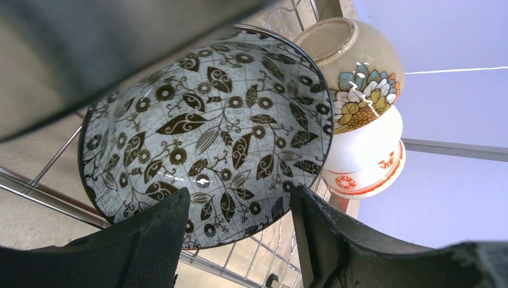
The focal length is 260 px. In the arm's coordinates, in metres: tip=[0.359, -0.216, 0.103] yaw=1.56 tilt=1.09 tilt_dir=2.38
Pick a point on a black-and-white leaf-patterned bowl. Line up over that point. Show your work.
Black-and-white leaf-patterned bowl: at (217, 129)
Spot straight below the gripper: (234, 187)
Offset right in the picture: about -0.001 m
Offset up in the picture: about 0.034 m
Picture right, in the arm's axes = (cos(yaw), sin(yaw)) = (cos(1.56), sin(1.56)) = (0.011, 1.000)
Picture up, in the arm's axes = (-sin(yaw), cos(yaw)) = (-1.000, 0.011)
Move = offset right * picture right + offset up * picture up = -0.001 * (0.011, 1.000) + 0.034 * (-1.000, 0.011) = (-0.034, -0.001) m
Goal = tip + move = (0.359, -0.216) + (-0.034, -0.001) = (0.325, -0.217) m
Length of the move = sqrt((-0.034)^2 + (-0.001)^2) = 0.034 m
Lined up to begin with (within 0.02 m)? 0.034 >= 0.02, so no
